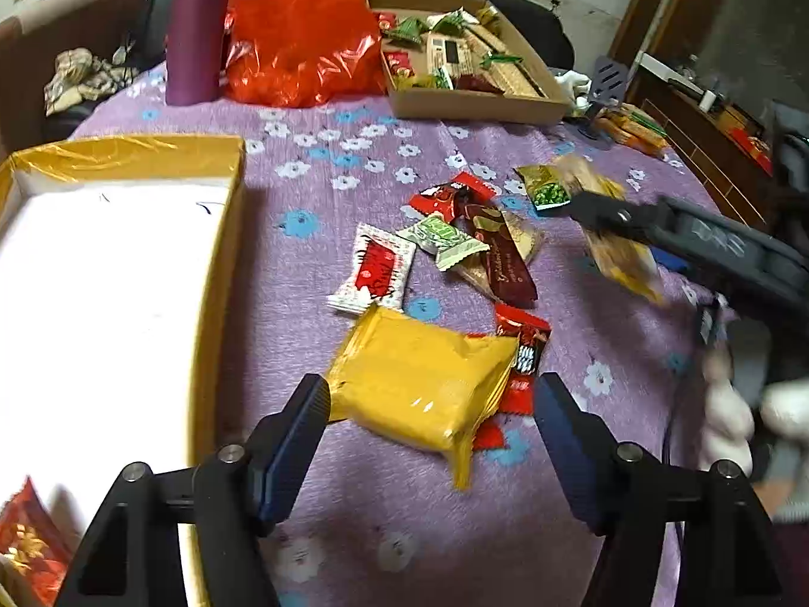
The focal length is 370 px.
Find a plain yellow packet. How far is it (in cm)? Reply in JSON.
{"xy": [420, 385], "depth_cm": 15.5}
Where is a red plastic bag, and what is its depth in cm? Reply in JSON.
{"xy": [304, 34], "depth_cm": 29.6}
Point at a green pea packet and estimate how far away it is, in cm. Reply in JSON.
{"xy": [545, 191], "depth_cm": 29.6}
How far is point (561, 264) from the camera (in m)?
0.267
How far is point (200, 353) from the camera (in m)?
0.121
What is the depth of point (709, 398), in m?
0.138
